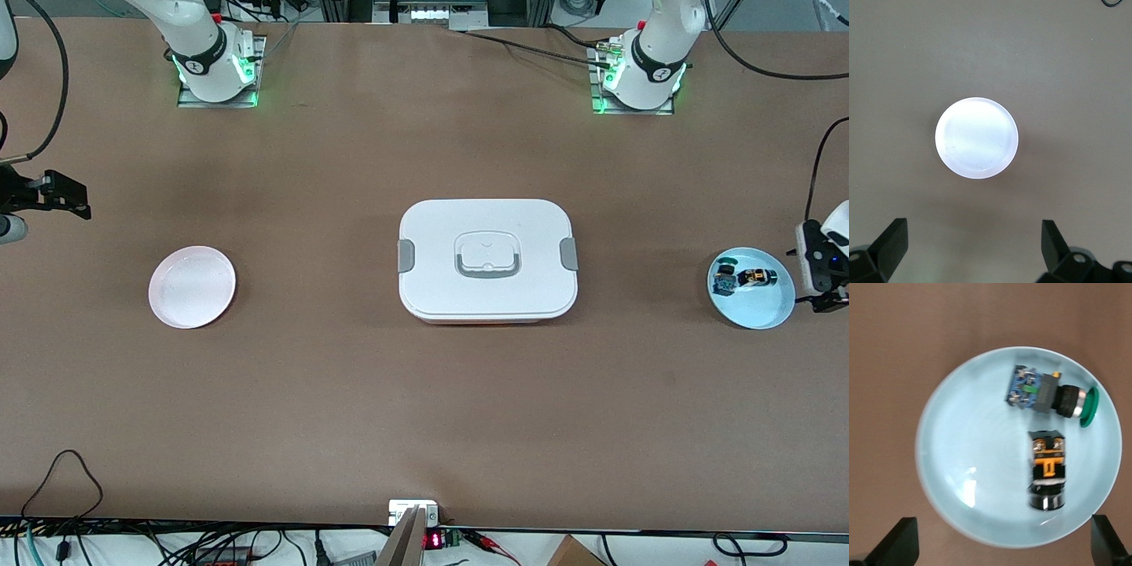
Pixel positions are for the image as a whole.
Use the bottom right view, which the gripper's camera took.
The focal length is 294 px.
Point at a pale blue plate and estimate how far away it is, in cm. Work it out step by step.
Location: (954, 476)
Opposite edges: (916, 447), (1121, 447)
Apparent span = 1121 - 916 = 205 px
Real span ≈ 18.5 cm
Depth = focal length · real span / apparent span = 294 · 18.5 / 205 = 26.5 cm
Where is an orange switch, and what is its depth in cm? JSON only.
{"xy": [1047, 480], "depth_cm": 25.4}
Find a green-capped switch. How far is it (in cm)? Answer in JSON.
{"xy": [1053, 396], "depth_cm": 25.2}
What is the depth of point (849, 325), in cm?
25.7
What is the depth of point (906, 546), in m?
0.14
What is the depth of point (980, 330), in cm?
26.8
